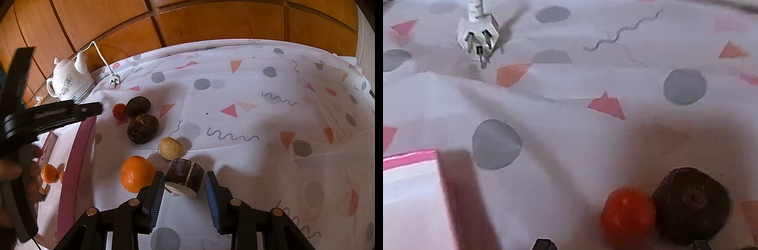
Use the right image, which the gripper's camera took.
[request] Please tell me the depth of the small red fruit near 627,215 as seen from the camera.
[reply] It's 6.4 in away.
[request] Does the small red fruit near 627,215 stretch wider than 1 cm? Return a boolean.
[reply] True
